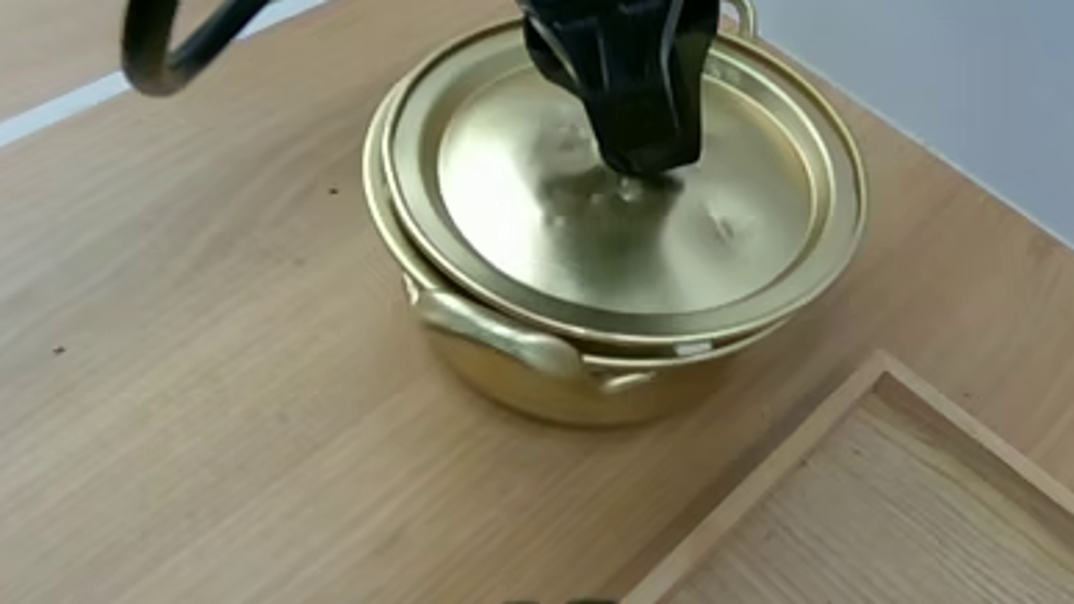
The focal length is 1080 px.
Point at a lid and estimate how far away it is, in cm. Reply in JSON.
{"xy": [712, 250], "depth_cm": 36.7}
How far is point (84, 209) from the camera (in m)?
0.414
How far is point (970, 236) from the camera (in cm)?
50.4
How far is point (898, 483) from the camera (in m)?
0.401
